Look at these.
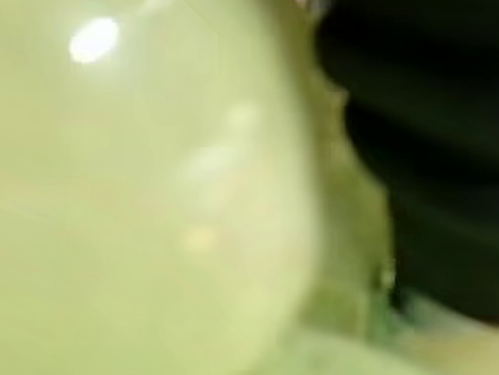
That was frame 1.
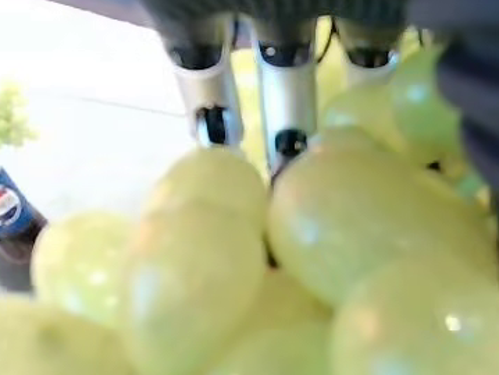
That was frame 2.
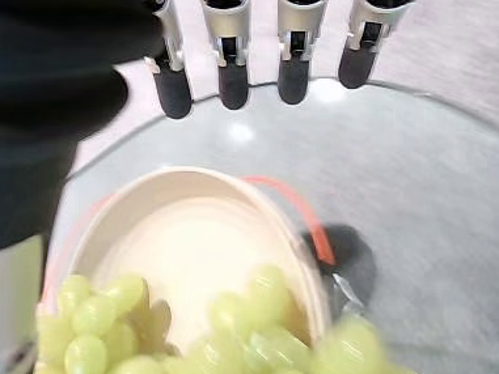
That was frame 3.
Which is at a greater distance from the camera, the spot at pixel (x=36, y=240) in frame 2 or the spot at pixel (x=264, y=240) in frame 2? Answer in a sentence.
Of the pair the spot at pixel (x=36, y=240) in frame 2 and the spot at pixel (x=264, y=240) in frame 2, the one farther out is the spot at pixel (x=36, y=240) in frame 2.
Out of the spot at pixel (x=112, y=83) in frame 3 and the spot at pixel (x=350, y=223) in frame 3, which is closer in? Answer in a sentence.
In the depth comparison of the spot at pixel (x=112, y=83) in frame 3 and the spot at pixel (x=350, y=223) in frame 3, the closer one is the spot at pixel (x=112, y=83) in frame 3.
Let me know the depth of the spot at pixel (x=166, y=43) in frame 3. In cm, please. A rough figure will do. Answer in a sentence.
The z-distance from the camera to the spot at pixel (x=166, y=43) in frame 3 is 17 cm.
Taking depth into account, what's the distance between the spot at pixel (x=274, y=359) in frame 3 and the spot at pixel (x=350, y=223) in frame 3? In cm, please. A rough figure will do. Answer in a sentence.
The estimated distance from the spot at pixel (x=350, y=223) in frame 3 to the spot at pixel (x=274, y=359) in frame 3 is 49 cm.
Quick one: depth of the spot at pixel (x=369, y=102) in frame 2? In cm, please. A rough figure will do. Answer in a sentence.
The depth of the spot at pixel (x=369, y=102) in frame 2 is 11 cm.
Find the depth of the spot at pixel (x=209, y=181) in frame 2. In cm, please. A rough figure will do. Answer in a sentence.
The distance from the camera to the spot at pixel (x=209, y=181) in frame 2 comes out to 7 cm.
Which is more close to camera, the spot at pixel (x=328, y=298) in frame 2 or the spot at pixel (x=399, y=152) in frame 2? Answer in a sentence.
In the comparison between the spot at pixel (x=328, y=298) in frame 2 and the spot at pixel (x=399, y=152) in frame 2, the closer to the camera is the spot at pixel (x=328, y=298) in frame 2.
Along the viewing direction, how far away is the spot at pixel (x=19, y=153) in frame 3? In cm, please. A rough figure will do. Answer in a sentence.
Looking through the camera, the spot at pixel (x=19, y=153) in frame 3 is about 6 cm away.
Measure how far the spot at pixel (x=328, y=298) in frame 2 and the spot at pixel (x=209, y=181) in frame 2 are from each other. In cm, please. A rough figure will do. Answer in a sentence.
The direct distance between the spot at pixel (x=328, y=298) in frame 2 and the spot at pixel (x=209, y=181) in frame 2 works out to 3 cm.
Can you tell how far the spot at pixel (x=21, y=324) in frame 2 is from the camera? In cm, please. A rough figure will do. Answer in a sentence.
The spot at pixel (x=21, y=324) in frame 2 is at a depth of 7 cm.
